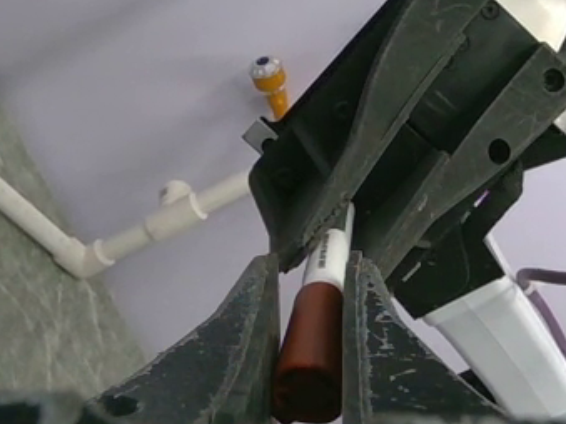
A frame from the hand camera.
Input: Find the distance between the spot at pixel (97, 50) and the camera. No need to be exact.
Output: 36 in
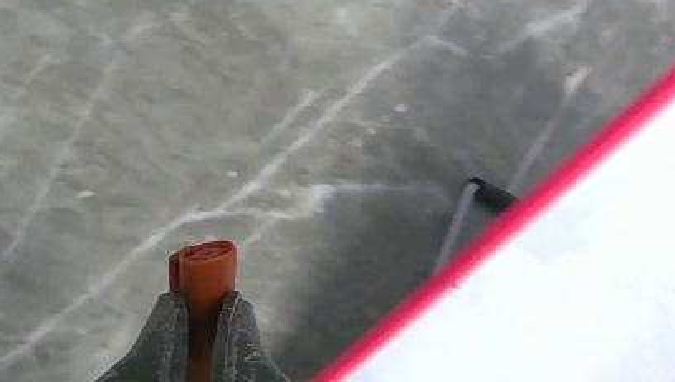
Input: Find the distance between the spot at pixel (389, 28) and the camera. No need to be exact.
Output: 13 in
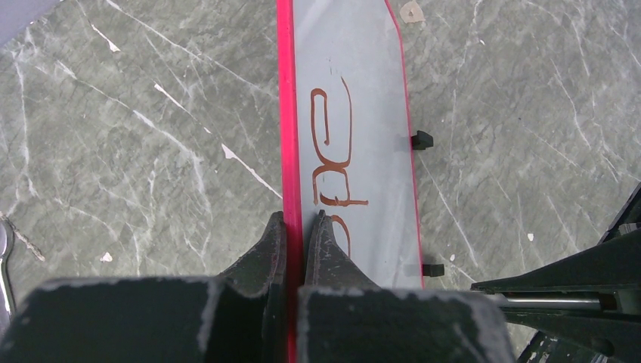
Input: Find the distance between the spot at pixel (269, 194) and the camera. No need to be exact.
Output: 15 in
